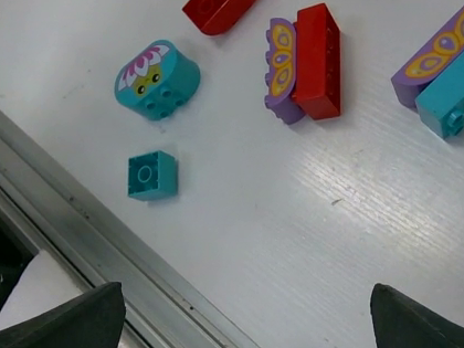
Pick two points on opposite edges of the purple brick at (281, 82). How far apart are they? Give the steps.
Real span ≈ 6.9 cm
Edges: (274, 18), (286, 123)
Span in the image = √((286 − 274)² + (123 − 18)²) = 106 px
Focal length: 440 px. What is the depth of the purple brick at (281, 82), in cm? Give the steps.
Distance = focal length × real span / span in the image = 440 × 6.9 / 106 = 28.6 cm
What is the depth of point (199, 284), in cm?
31.9
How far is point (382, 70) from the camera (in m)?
0.279
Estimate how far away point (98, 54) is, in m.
0.404
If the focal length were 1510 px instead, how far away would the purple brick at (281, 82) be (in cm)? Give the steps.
Distance = focal length × real span / span in the image = 1510 × 6.9 / 106 = 98.3 cm
